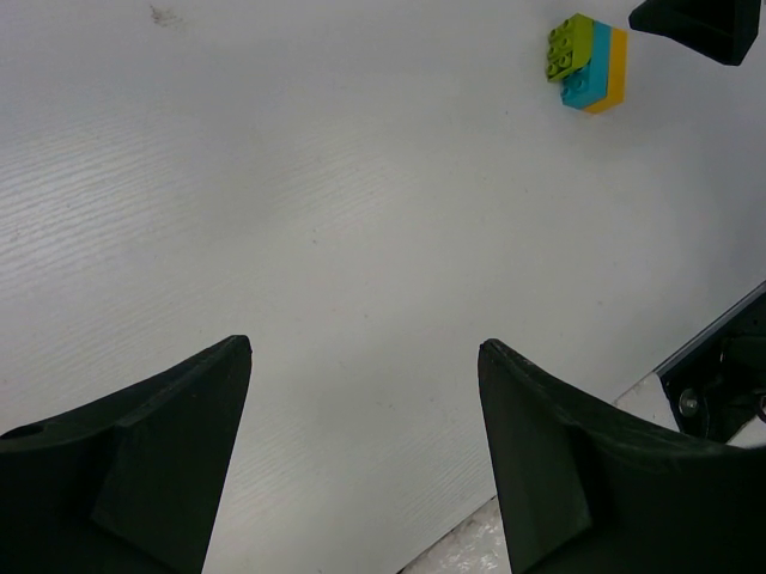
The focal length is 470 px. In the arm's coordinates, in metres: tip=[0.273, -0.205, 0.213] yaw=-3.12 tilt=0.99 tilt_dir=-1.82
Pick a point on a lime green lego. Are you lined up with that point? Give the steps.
Lime green lego: at (570, 41)
Where the gripper would land if lowered straight down: (266, 330)
Offset right in the picture ~ 0.239 m
Offset up in the picture ~ 0.244 m
Picture right, in the arm's axes = (cos(yaw), sin(yaw)) = (cos(-3.12), sin(-3.12)) = (-1.000, -0.022)
Picture up, in the arm's axes = (-sin(yaw), cos(yaw)) = (0.022, -1.000)
Move = offset right * picture right + offset up * picture up = 0.239 * (-1.000, -0.022) + 0.244 * (0.022, -1.000) = (-0.234, -0.249) m
New position = tip + move = (0.273, -0.205) + (-0.234, -0.249) = (0.039, -0.454) m
Distance to move = sqrt((-0.234)**2 + (-0.249)**2) = 0.342 m
Lined up (within 0.02 m)? 0.342 >= 0.02, so no
